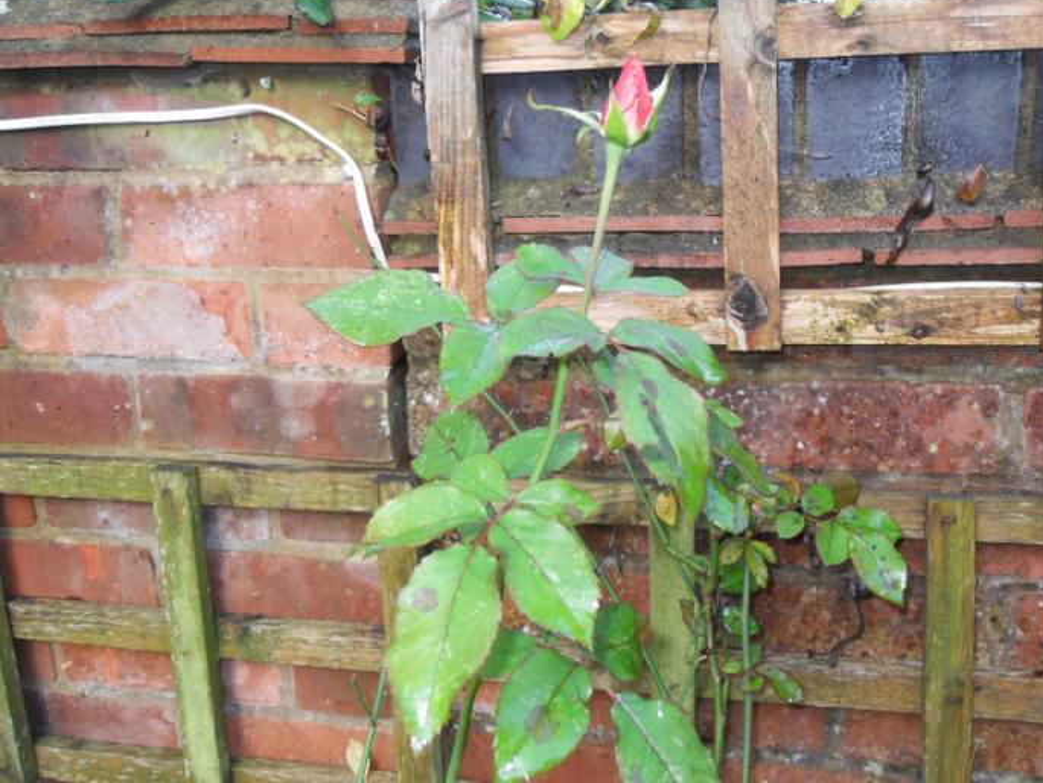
- Please tell me the depth of the weathered brick seen at (267, 415) as seen from the camera.
- Roughly 124.3 cm.
- Tell me the distance between the camera and the weathered wood seen at (816, 31).
- Roughly 108.8 cm.
- Depth of the red brick seen at (873, 427) from the viewer?
- Roughly 116.3 cm.
- How far does the surface at (746, 139) lie from the point of view of this shot?
- Roughly 110.1 cm.
- If I'm looking through this camera, how far away is the surface at (128, 233)?
- Roughly 124.4 cm.
- Find the depth of the surface at (1022, 386).
- Roughly 113.8 cm.
